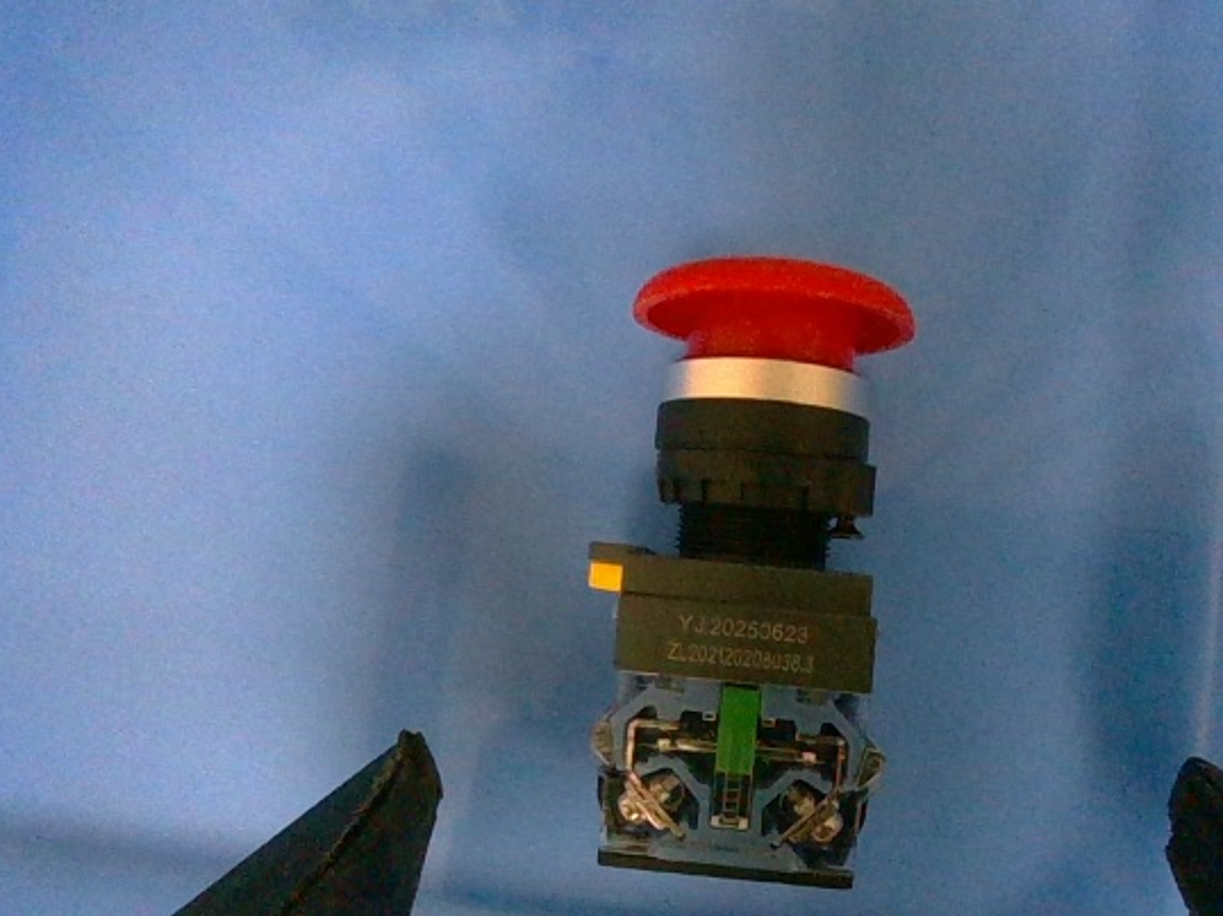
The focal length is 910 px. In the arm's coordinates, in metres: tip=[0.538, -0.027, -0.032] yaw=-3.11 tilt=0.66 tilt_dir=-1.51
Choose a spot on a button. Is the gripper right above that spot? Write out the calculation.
Button: pixel (739, 614)
Spot straight below the gripper: (780, 745)
Error right in the picture ≈ -0.006 m
Error up in the picture ≈ 0.015 m
Picture right, in the arm's axes = (cos(yaw), sin(yaw)) = (cos(-3.11), sin(-3.11)) = (-1.000, -0.032)
Picture up, in the arm's axes = (-sin(yaw), cos(yaw)) = (0.032, -1.000)
Move = error right × picture right + error up × picture up = -0.006 × (-1.000, -0.032) + 0.015 × (0.032, -1.000) = (0.006, -0.015) m
Goal = tip + move = (0.538, -0.027) + (0.006, -0.015) = (0.544, -0.042) m
Distance to move = √(0.006² + (-0.015)²) = 0.016 m
Lined up (within 0.02 m)? 0.016 < 0.02, so yes
